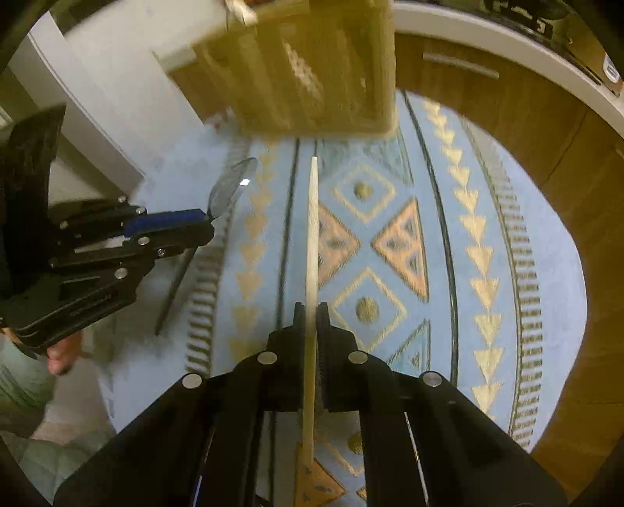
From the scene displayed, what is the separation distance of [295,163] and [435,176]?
14.1 centimetres

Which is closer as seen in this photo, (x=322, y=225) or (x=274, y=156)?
(x=322, y=225)

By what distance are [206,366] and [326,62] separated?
11.04 inches

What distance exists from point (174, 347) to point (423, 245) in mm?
245

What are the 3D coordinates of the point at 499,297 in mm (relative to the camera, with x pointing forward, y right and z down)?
(146, 150, 34)

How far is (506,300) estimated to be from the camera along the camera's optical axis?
0.469 feet

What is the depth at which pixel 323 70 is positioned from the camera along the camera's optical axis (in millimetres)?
160

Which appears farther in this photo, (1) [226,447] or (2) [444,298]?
(2) [444,298]

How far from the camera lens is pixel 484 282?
0.15 metres

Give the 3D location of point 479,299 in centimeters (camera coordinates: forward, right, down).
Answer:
(15.1, 13.0, 3.5)

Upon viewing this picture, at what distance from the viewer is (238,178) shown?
0.532 feet

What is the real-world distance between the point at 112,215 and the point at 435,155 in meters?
0.28

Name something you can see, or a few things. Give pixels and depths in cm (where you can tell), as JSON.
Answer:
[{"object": "spoon", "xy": [231, 184], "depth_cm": 16.1}, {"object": "chopstick", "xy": [312, 218]}]

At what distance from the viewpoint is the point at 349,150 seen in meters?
0.23

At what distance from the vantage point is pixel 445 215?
181mm

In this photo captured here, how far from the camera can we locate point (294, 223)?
0.693ft

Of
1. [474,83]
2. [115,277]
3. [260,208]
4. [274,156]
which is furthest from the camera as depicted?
[474,83]

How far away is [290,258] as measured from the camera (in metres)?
0.20
